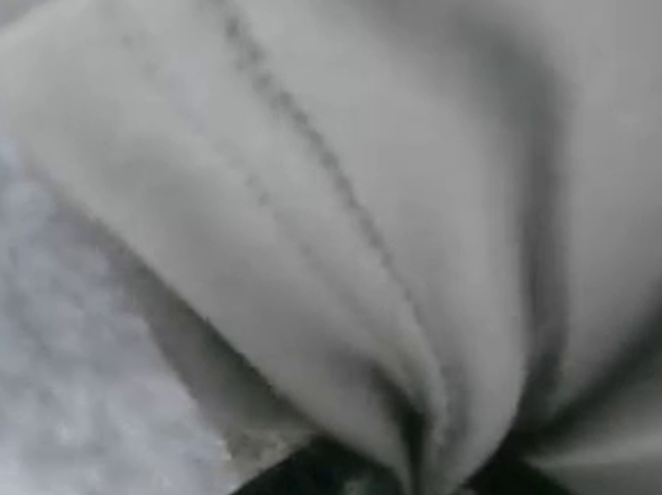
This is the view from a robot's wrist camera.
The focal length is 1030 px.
(1) So how far away from us is point <356, 315> in this picture?
Solution: Around 0.11 m.
(2) So how far away from us is point <298, 331> in this picture?
Solution: Around 0.11 m.
(3) So how far away from us is point <454, 81> in this picture?
Solution: Around 0.09 m.
